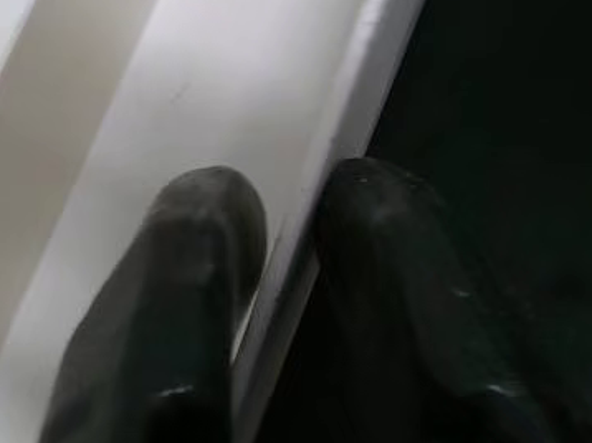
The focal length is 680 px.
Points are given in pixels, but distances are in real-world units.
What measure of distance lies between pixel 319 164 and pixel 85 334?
3.7cm

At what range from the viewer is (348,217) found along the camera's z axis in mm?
79

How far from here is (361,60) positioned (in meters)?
0.088

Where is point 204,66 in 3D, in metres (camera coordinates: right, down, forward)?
(-0.020, -0.034, 0.146)

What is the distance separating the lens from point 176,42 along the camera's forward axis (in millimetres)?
148

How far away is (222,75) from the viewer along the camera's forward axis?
0.468 feet

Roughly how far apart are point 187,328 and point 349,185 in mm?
29

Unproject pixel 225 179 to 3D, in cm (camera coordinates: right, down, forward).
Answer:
(-0.9, -0.6, 8.6)

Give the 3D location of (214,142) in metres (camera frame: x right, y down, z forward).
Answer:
(-0.017, -0.016, 0.135)

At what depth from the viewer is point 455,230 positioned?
0.077m

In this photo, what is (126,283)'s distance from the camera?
0.067m

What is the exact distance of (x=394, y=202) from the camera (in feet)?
0.250

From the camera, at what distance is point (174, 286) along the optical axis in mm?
65

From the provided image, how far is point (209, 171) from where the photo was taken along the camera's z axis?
90 millimetres
